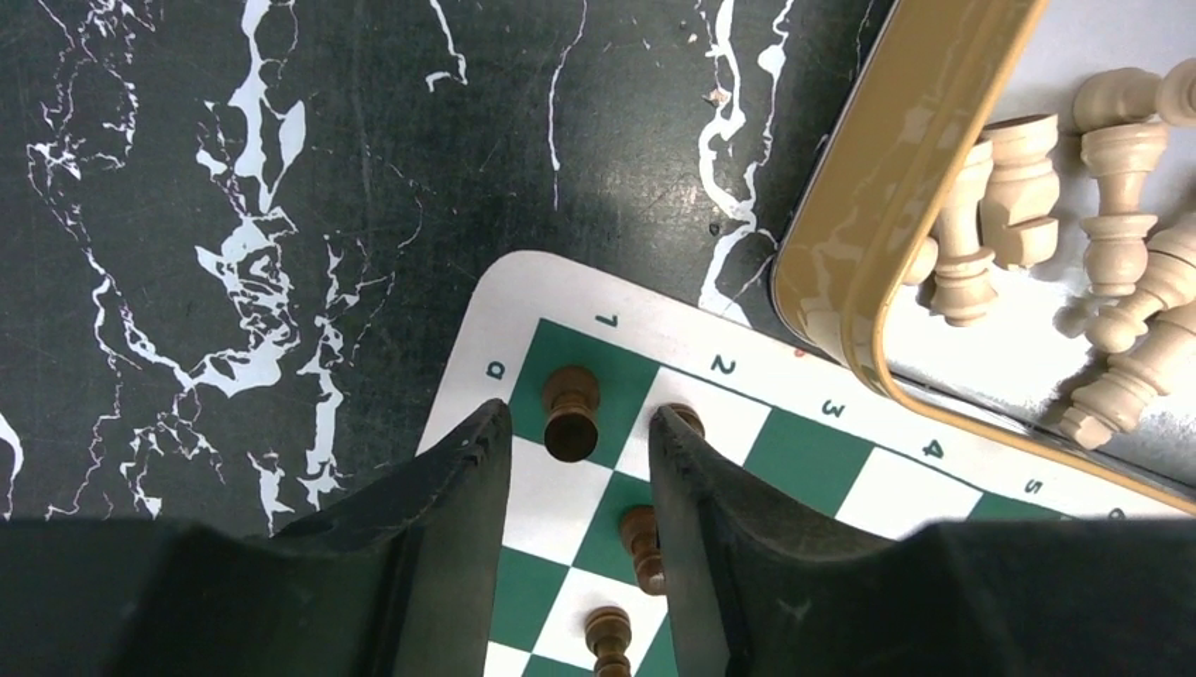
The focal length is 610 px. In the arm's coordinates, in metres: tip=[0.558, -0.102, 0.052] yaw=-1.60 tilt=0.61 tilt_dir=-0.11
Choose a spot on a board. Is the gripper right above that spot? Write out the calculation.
Board: pixel (869, 461)
Spot straight below the gripper: (577, 414)
Error right in the picture ≈ 0.092 m
Error up in the picture ≈ -0.029 m
Picture right, in the arm's axes = (cos(yaw), sin(yaw)) = (cos(-1.60), sin(-1.60)) = (-0.029, -1.000)
Picture up, in the arm's axes = (-sin(yaw), cos(yaw)) = (1.000, -0.029)
Move = error right × picture right + error up × picture up = 0.092 × (-0.029, -1.000) + (-0.029) × (1.000, -0.029) = (-0.032, -0.091) m
Target = tip + move = (0.558, -0.102) + (-0.032, -0.091) = (0.526, -0.193) m
Length of the move = √((-0.032)² + (-0.091)²) = 0.096 m
Lined up (within 0.02 m)? 0.096 ≥ 0.02, so no
